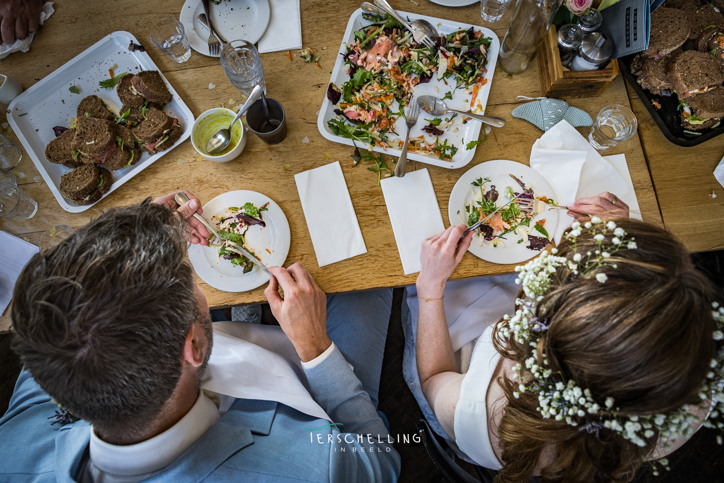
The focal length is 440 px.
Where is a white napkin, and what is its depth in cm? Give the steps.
Position in the image: (573, 169)
Endpoints: (543, 134), (621, 198)
Apparent size = sqrt((621 - 543)**2 + (198 - 134)**2) = 101 px
Real size ~ 19.8 cm
Depth = focal length * real size / apparent size = 440 * 19.8 / 101 = 86.3 cm
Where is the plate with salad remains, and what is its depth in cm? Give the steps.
Position in the image: (404, 77)
Endpoints: (326, 95), (491, 79)
Apparent size = sqrt((491 - 326)**2 + (95 - 79)**2) = 166 px
Real size ~ 34.0 cm
Depth = focal length * real size / apparent size = 440 * 34.0 / 166 = 90.1 cm
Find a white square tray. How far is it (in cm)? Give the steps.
Position in the image: (65, 104)
Endpoints: (24, 147), (150, 60)
Apparent size = sqrt((150 - 24)**2 + (147 - 60)**2) = 153 px
Real size ~ 31.7 cm
Depth = focal length * real size / apparent size = 440 * 31.7 / 153 = 91.2 cm
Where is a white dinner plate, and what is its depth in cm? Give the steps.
Position in the image: (501, 182)
Endpoints: (485, 162), (522, 261)
Apparent size = sqrt((522 - 485)**2 + (261 - 162)**2) = 106 px
Real size ~ 20.7 cm
Depth = focal length * real size / apparent size = 440 * 20.7 / 106 = 85.9 cm
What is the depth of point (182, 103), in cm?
89.4
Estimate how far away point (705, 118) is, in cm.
86.7
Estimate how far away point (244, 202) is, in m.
0.87
